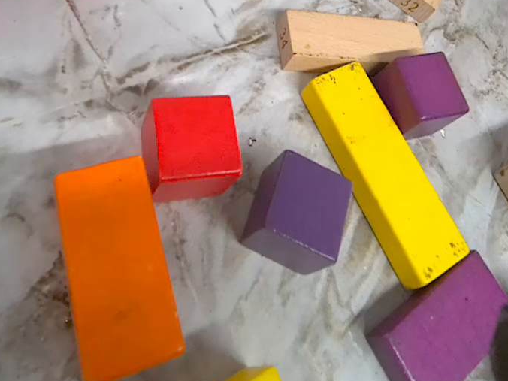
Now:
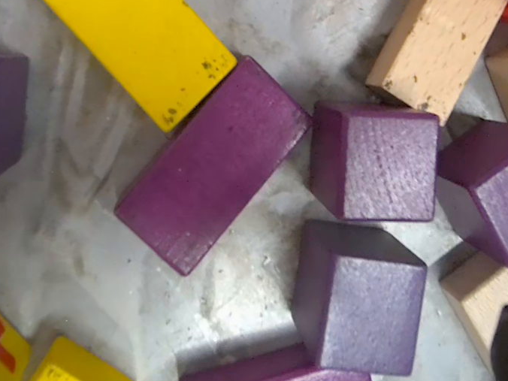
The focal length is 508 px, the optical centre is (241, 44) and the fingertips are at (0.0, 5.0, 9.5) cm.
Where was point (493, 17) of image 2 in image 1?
out of view
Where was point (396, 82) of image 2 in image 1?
out of view
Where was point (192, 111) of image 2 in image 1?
[440, 275]
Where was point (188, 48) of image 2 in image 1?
[441, 228]
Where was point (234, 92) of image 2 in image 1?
[468, 271]
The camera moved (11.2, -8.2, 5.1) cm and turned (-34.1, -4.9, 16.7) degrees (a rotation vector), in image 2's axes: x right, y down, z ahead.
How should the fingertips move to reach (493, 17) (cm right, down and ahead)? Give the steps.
Same point in image 1: out of view, so can't triangulate
Estimated depth ≈ 16.1 cm
Right of the camera = (x − centre x) × depth ÷ focal length = (493 − 241) × 16.1 ÷ 508 = 8.0 cm
Down from the camera = (y − centre y) × depth ÷ focal length = (17 − 44) × 16.1 ÷ 508 = -0.9 cm
From the fingertips = (right, down, depth) − fingertips = (8.0, -0.9, 16.1) − (0.0, 5.0, 9.5) = (8.0, -5.9, 6.6) cm
If I closed now, would that point be between the fingertips? no
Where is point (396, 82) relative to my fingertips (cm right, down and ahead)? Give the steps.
Same point in image 1: out of view, so can't triangulate
Estimated depth ≈ 15.5 cm
Right of the camera = (x − centre x) × depth ÷ focal length = (396 − 241) × 15.5 ÷ 508 = 4.7 cm
Down from the camera = (y − centre y) × depth ÷ focal length = (82 − 44) × 15.5 ÷ 508 = 1.2 cm
From the fingertips = (right, down, depth) − fingertips = (4.7, 1.2, 15.5) − (0.0, 5.0, 9.5) = (4.7, -3.8, 6.0) cm
If I closed now, would that point be between the fingertips? no
